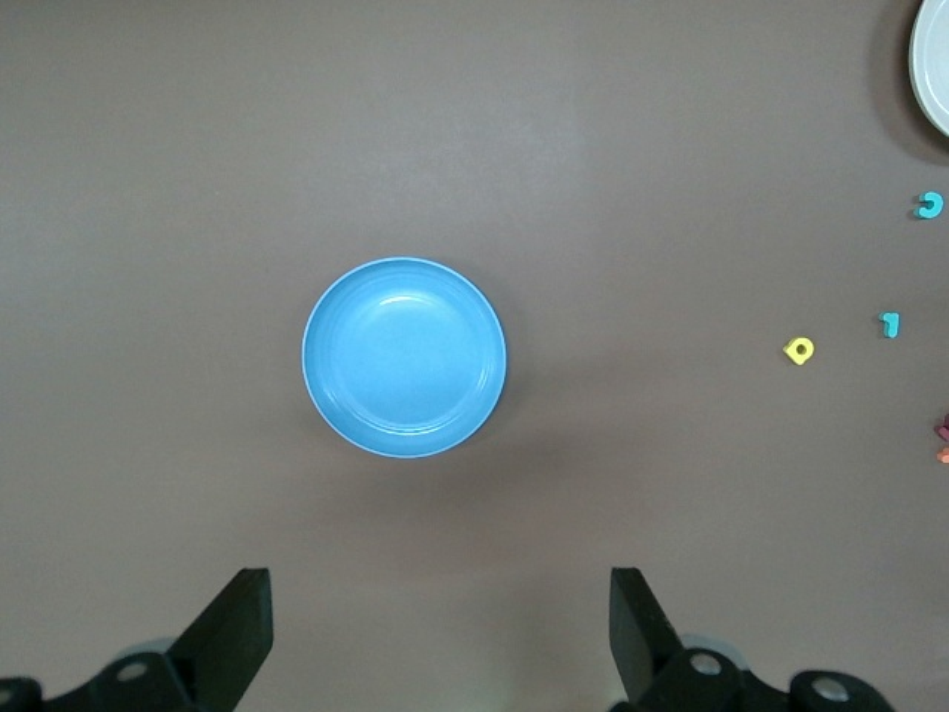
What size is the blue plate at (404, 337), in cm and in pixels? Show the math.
True span ~ 19.7 cm
Opposite edges: (303, 358), (504, 358)
Span in pixels = 504 - 303 = 201 px
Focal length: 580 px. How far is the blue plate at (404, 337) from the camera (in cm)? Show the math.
Distance = focal length * true span / span in pixels = 580 * 19.7 / 201 = 56.8 cm
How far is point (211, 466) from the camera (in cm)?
59.7
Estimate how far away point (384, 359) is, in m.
0.58
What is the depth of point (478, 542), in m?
0.62
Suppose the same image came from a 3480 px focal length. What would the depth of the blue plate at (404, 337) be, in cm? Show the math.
Distance = focal length * true span / span in pixels = 3480 * 19.7 / 201 = 341.1 cm
